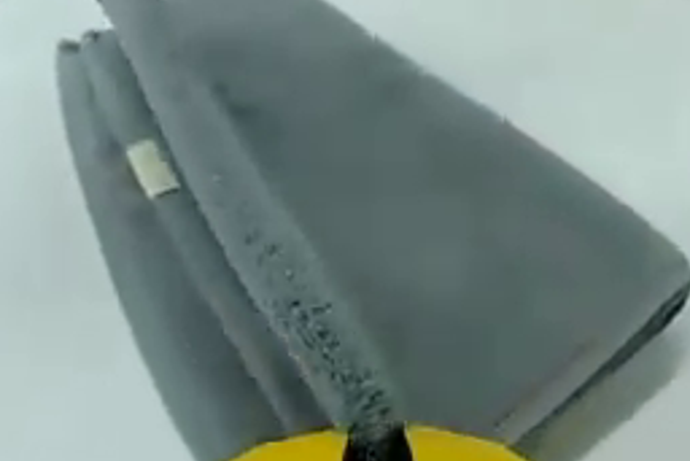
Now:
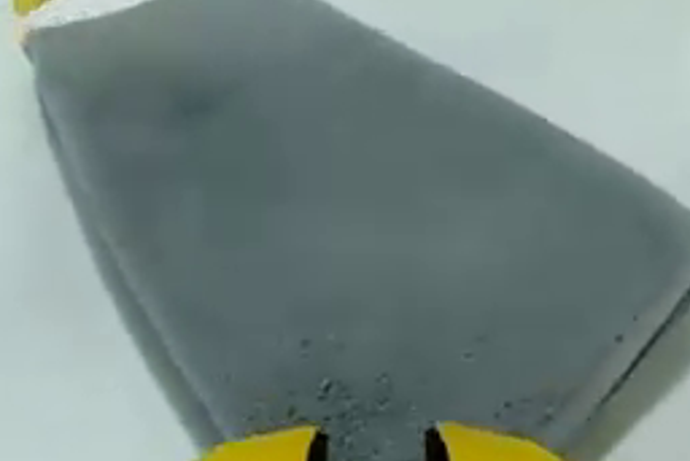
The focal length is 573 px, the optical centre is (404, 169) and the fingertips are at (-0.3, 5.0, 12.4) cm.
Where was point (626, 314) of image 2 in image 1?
[592, 331]
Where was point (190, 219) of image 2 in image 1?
[198, 212]
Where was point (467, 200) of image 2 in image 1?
[456, 214]
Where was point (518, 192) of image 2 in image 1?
[506, 210]
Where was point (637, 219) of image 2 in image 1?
[614, 244]
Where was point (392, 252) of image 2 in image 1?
[383, 256]
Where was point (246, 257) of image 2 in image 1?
[248, 251]
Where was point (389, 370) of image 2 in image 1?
[372, 367]
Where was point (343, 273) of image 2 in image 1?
[338, 273]
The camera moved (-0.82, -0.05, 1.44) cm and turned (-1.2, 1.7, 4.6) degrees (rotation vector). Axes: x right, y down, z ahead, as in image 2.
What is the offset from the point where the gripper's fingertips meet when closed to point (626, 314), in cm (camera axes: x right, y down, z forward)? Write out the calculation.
Same point in image 1: (592, 331)
Lens distortion: too large to triangulate
Depth ≈ 16.4 cm
Right of the camera ≈ 6.9 cm
Down from the camera ≈ 4.5 cm
Offset = (right, down, depth) − fingertips = (6.9, 4.5, 16.4) − (-0.3, 5.0, 12.4) = (7.2, -0.5, 4.0) cm
Between the fingers? no
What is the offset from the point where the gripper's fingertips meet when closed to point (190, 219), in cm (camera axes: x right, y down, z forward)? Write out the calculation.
Same point in image 1: (198, 212)
Lens distortion: small
Without the rotation = (198, 212) rotated by (1.2, -1.7, -4.6) degrees = (183, 218)
Shift in x = 183 − 190 = -7 px, too small to triangulate
Depth ≈ 20.7 cm
Right of the camera ≈ -8.1 cm
Down from the camera ≈ 1.9 cm
Offset = (right, down, depth) − fingertips = (-8.1, 1.9, 20.7) − (-0.3, 5.0, 12.4) = (-7.8, -3.1, 8.3) cm
Between the fingers? no
